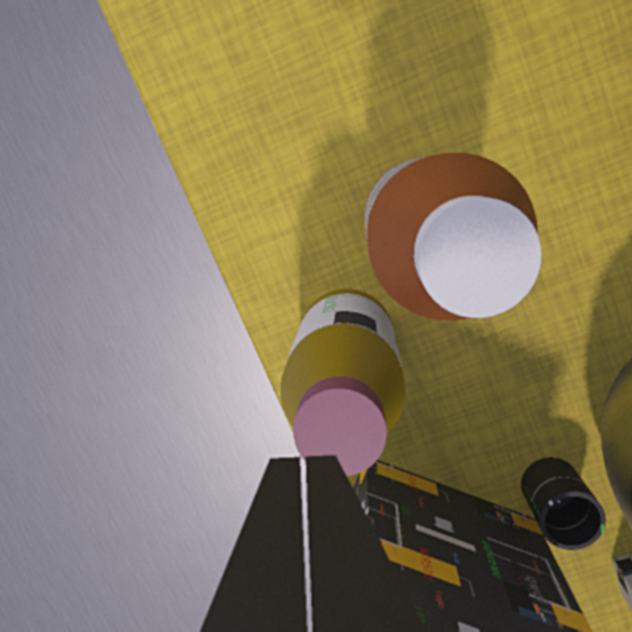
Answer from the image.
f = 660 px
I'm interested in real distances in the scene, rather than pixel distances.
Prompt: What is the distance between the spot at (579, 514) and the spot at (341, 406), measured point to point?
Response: Around 19.1 centimeters

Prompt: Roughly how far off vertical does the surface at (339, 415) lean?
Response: Around 90°

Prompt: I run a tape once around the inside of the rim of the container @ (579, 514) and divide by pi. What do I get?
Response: Around 2.6 centimeters

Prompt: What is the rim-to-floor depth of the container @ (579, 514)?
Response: Around 3.5 centimeters

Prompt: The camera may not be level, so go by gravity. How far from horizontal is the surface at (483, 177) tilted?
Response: Around 67°

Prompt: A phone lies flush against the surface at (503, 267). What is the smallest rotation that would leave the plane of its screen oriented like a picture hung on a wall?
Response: Around 90°

